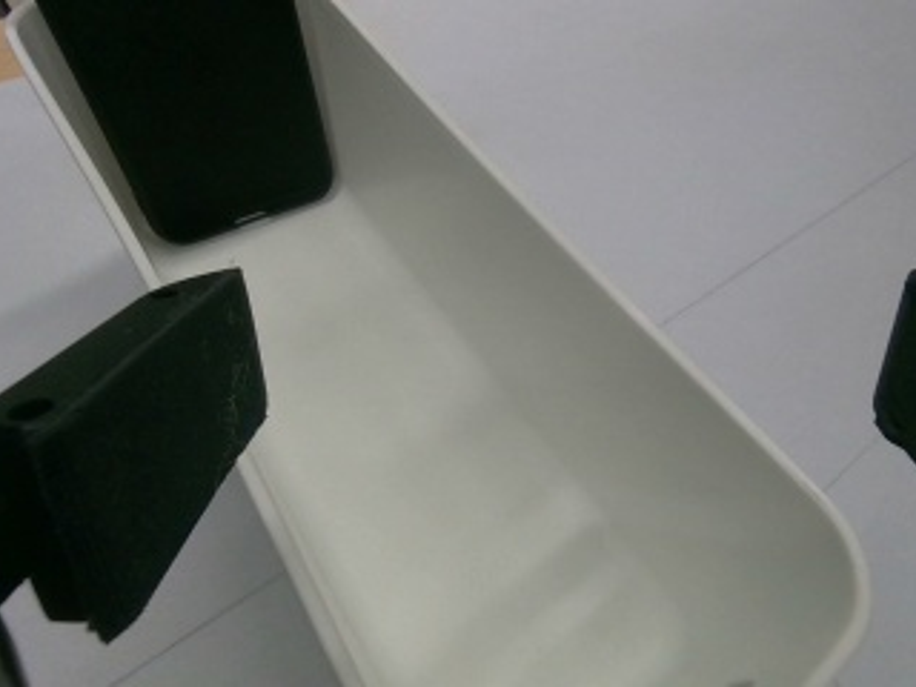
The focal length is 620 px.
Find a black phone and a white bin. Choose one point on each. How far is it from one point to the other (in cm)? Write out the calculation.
Black phone: pixel (190, 67), depth ≈ 22.2 cm
White bin: pixel (548, 525), depth ≈ 21.4 cm
Gap in the image plane ≈ 20.7 cm
Depth gap = 22.2 - 21.4 = 0.8 cm
Distance = √(gap in the image plane² + depth gap²) = √(20.7² + 0.8²) = 20.7 cm
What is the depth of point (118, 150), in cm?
22.7
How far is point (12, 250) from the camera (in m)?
0.255
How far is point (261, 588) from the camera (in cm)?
19.5
